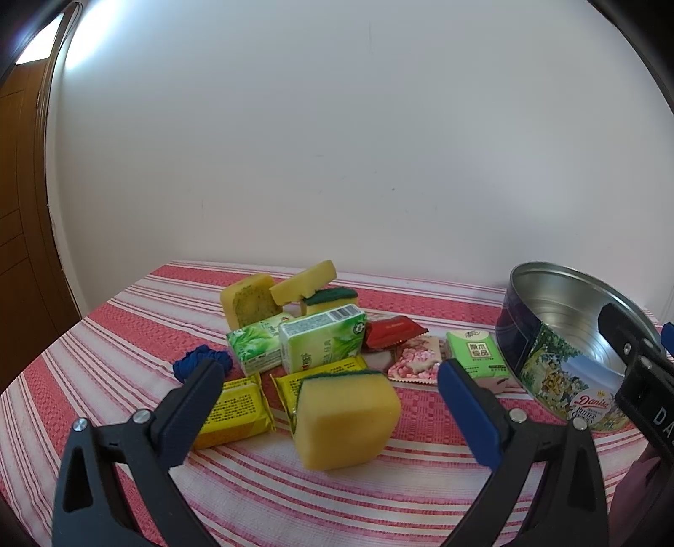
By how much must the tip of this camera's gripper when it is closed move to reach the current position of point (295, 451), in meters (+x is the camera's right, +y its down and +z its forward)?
(-0.026, 0.080, 0.026)

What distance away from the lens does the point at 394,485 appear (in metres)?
0.131

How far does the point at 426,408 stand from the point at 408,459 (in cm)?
5.0

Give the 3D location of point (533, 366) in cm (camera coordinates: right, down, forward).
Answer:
(19.0, 7.3, 18.3)

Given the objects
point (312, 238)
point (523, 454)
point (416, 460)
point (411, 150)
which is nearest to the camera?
point (523, 454)

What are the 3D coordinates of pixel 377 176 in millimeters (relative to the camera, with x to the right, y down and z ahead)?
(65, -166, 350)

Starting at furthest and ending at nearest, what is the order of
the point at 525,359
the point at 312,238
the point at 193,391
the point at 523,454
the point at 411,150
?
the point at 312,238 > the point at 411,150 > the point at 525,359 > the point at 193,391 > the point at 523,454

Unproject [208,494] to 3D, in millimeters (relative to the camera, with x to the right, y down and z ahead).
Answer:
(-83, 137, 117)

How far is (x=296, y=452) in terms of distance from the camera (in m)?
0.156

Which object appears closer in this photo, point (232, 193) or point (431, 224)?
point (431, 224)

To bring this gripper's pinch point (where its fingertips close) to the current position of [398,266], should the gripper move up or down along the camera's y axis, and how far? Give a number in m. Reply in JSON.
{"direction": "up", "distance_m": 0.071}

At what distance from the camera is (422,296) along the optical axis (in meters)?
0.355

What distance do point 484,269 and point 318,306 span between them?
0.280m

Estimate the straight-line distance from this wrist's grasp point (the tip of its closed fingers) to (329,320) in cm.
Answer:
8.6

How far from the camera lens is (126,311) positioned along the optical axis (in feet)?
1.047

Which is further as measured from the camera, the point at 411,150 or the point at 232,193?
the point at 232,193

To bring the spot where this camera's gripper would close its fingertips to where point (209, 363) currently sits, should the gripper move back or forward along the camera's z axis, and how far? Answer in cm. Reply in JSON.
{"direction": "back", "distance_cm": 3.7}

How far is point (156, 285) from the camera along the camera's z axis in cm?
39.9

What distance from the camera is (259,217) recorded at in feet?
1.411

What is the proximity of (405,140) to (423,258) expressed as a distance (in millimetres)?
184

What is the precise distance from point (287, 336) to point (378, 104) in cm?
34.1

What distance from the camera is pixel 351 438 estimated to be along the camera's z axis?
12.3cm

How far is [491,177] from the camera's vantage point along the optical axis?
302 millimetres

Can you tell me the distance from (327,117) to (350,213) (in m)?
0.159

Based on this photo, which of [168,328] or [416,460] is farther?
[168,328]

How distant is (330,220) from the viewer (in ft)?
1.307

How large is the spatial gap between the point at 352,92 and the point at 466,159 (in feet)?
0.640
